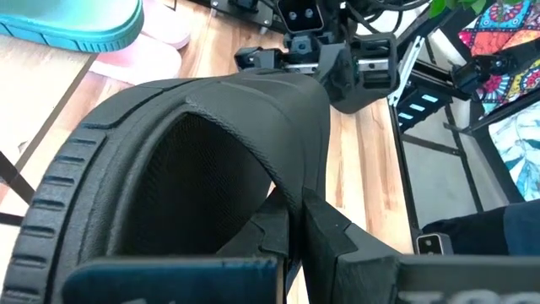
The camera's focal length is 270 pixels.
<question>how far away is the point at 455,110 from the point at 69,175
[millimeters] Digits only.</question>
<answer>2740</answer>
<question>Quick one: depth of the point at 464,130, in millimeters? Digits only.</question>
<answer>2214</answer>
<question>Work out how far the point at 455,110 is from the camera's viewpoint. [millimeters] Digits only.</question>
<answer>2270</answer>
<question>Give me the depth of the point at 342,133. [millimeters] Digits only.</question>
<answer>537</answer>
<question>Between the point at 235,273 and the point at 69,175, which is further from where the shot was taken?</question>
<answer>point at 69,175</answer>
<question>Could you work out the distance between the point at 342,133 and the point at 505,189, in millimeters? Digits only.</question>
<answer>2082</answer>
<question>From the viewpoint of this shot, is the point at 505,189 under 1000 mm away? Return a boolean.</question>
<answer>false</answer>
